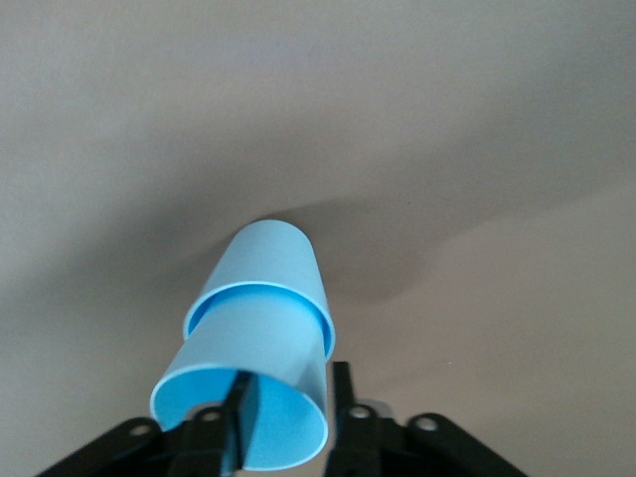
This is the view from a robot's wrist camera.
> Which is farther from the spot the photo was taken from, the spot at pixel (302, 78) or the held cup at pixel (260, 372)?
The spot at pixel (302, 78)
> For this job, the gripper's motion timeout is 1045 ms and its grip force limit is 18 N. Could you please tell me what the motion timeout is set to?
1045 ms
> Estimate depth: the spot at pixel (484, 157). Report lengths in mm.
About 244mm
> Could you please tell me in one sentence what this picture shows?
A black gripper has one finger inside a light blue cup that is nested into another light blue cup, against a plain greyish surface.
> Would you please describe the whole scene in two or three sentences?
Two light blue cups, one partly nested inside the other, sit against a plain grey-beige surface with soft shadows. A black two-fingered gripper reaches in from the bottom edge, with one finger inside the open mouth of the nearer cup and the other outside it.
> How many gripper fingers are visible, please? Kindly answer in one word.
Two
